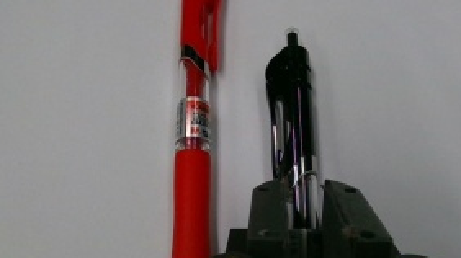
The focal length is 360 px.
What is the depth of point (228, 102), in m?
0.132
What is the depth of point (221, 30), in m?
0.144
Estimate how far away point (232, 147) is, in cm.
12.6
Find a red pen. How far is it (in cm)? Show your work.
Position in the image: (200, 234)
Edge pixels: (175, 143), (210, 144)
Size in pixels = √((210 − 175)² + (144 − 143)²) = 35 px
Physical size ≈ 1.1 cm
Distance = focal length × physical size ÷ size in pixels = 360 × 1.1 ÷ 35 = 11.3 cm
